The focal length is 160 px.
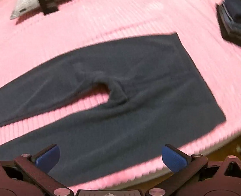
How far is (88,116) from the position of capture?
39.9 centimetres

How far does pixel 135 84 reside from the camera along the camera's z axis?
16.97 inches

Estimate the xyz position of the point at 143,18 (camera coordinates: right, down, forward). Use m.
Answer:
(0.093, -0.308, 0.569)

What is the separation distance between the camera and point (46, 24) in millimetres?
588

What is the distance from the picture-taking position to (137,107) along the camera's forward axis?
405mm

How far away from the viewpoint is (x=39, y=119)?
0.403 m

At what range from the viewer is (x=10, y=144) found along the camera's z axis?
36.9cm

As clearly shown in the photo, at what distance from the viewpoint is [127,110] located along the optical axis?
15.81 inches

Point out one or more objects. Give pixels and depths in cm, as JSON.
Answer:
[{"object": "pink ribbed bed cover", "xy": [109, 10], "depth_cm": 59.8}]

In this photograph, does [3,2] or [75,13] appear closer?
[75,13]

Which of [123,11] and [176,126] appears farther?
[123,11]

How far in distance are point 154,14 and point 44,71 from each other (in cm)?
46.6

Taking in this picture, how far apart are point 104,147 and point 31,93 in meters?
0.276

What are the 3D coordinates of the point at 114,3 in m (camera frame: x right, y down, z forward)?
(-0.018, -0.419, 0.626)

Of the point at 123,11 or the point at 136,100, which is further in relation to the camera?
the point at 123,11

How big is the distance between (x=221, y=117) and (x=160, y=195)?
0.419 meters

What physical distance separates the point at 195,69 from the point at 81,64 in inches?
13.63

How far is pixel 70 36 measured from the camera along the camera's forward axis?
0.539 m
